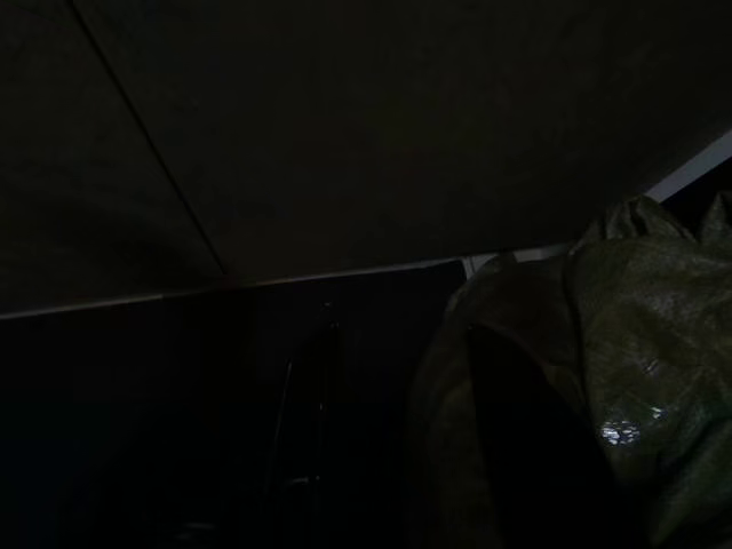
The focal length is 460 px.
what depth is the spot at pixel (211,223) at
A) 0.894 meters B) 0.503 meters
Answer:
B
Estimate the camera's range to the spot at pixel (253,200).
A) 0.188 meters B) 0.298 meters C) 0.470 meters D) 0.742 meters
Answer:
C
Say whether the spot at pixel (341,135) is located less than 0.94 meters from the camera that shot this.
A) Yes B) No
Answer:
A
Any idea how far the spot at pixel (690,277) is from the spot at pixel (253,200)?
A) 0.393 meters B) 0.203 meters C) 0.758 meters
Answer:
A
